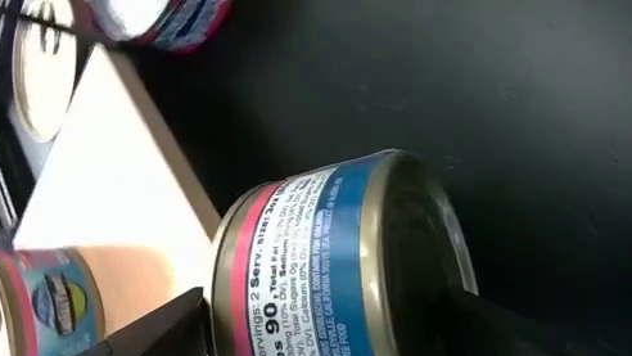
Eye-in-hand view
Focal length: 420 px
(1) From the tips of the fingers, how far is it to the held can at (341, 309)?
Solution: 30 millimeters
